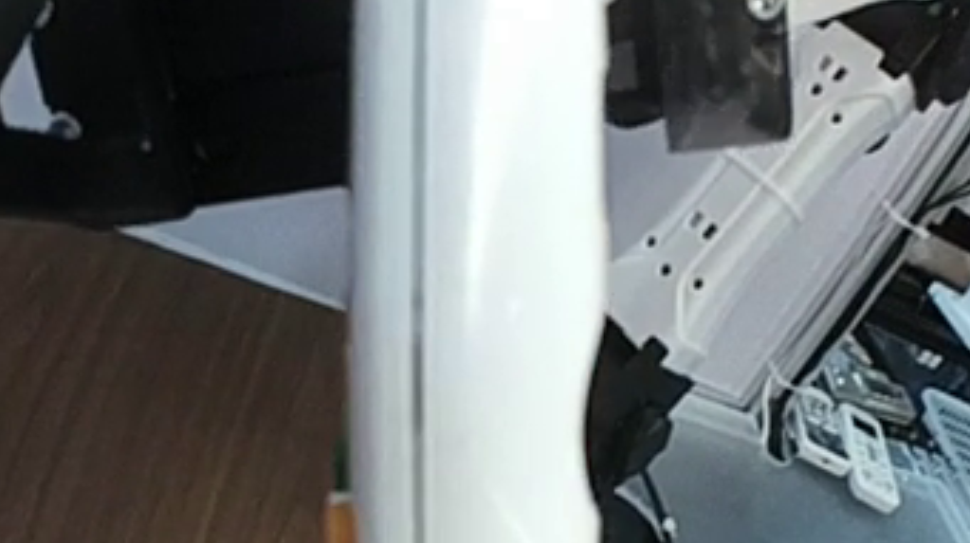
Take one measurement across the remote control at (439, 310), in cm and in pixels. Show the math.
Physical size ≈ 1.7 cm
Edges: (351, 308), (601, 314)
Size in pixels = sqrt((601 - 351)^2 + (314 - 308)^2) = 250 px
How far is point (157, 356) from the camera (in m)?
0.550
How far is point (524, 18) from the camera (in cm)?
5.8
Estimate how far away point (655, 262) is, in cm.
47.8
